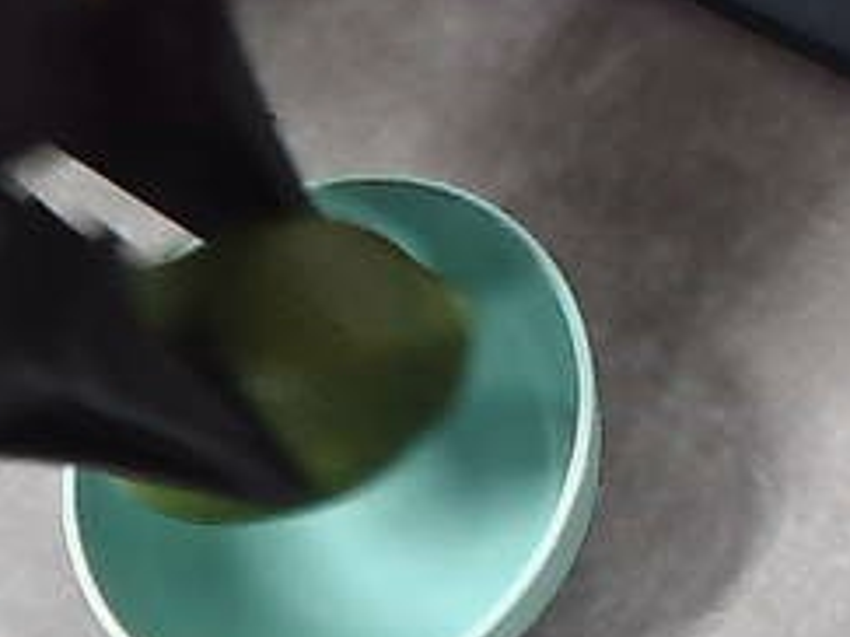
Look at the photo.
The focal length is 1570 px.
Prompt: Does the avocado at (x=309, y=348) measure less than 9 cm from side to side?
Response: Yep.

Prompt: What depth does the camera see the avocado at (x=309, y=348) at? Answer in a sentence.
Response: The z-distance from the camera to the avocado at (x=309, y=348) is 27.1 cm.

